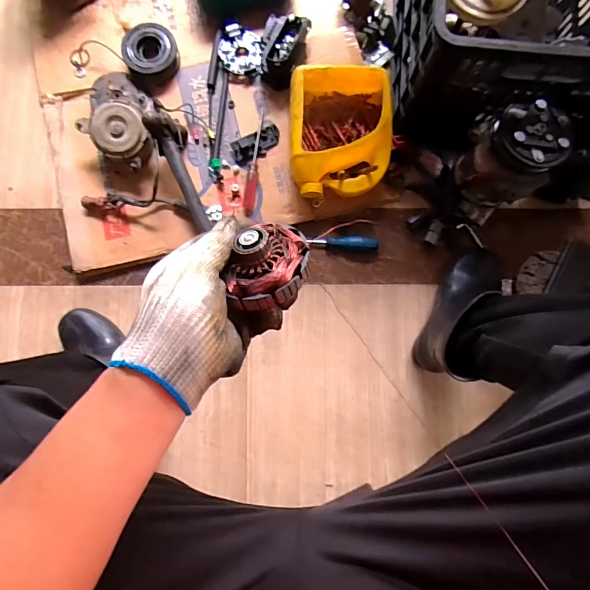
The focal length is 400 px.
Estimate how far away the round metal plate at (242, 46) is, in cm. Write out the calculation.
Edge pixels: (239, 24), (239, 77)
Real span ≈ 10.7 cm
Span in the image = 77 - 24 = 53 px
Depth = focal length · real span / span in the image = 400 · 10.7 / 53 = 80.8 cm
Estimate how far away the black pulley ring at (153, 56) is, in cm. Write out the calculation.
Edge pixels: (150, 22), (150, 90)
Real span ≈ 13.6 cm
Span in the image = 90 - 22 = 68 px
Depth = focal length · real span / span in the image = 400 · 13.6 / 68 = 80.0 cm
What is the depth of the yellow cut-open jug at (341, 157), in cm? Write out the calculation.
Edge pixels: (319, 64), (319, 204)
Real span ≈ 25.9 cm
Span in the image = 204 - 64 = 140 px
Depth = focal length · real span / span in the image = 400 · 25.9 / 140 = 74.0 cm
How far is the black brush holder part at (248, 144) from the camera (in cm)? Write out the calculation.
Edge pixels: (233, 157), (279, 131)
Real span ≈ 10.2 cm
Span in the image = √((279 - 233)² + (157 - 131)²) = 53 px
Depth = focal length · real span / span in the image = 400 · 10.2 / 53 = 77.0 cm
